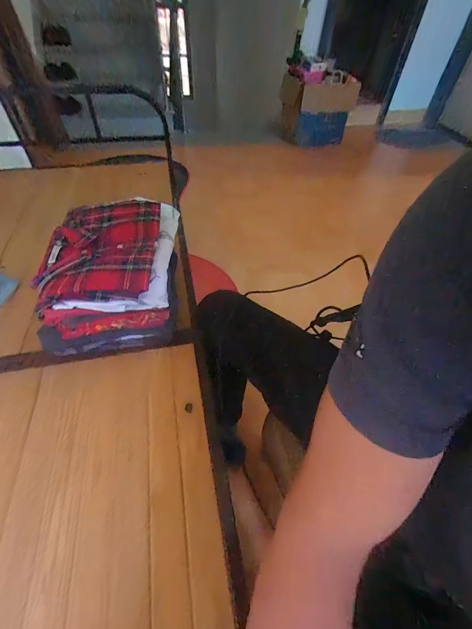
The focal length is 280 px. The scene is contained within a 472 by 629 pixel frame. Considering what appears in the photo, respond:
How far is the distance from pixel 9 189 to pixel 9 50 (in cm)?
48.5

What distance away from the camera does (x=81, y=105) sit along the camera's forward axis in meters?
1.10

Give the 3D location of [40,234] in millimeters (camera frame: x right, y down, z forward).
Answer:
(-918, -377, 1329)

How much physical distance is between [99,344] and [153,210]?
1.061 feet

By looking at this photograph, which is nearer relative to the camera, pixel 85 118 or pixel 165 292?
pixel 165 292

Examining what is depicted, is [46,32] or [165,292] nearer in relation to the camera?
[165,292]

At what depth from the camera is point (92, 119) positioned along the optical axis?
1.15m

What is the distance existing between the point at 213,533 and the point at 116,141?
1.42 m

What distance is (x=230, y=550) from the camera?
384 mm

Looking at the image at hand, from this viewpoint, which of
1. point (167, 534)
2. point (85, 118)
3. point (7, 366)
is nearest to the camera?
point (167, 534)

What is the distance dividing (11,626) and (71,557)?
76mm

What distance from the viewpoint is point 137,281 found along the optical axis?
527mm

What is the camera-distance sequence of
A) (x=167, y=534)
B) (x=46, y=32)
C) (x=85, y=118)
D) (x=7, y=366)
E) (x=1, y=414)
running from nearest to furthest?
1. (x=167, y=534)
2. (x=1, y=414)
3. (x=7, y=366)
4. (x=46, y=32)
5. (x=85, y=118)

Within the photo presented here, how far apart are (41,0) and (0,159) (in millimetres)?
707

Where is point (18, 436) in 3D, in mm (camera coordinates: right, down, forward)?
(-362, 204, 472)

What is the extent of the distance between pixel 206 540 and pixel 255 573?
7.6cm

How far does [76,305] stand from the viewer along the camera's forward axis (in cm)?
50.9

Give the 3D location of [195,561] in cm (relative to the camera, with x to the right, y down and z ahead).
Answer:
(-5.4, 33.4, 38.3)

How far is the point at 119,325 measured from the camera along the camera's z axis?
0.54 meters

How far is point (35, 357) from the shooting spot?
56.1cm

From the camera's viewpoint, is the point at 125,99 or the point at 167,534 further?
the point at 125,99

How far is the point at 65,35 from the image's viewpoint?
90.8cm

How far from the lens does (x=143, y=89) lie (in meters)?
0.95
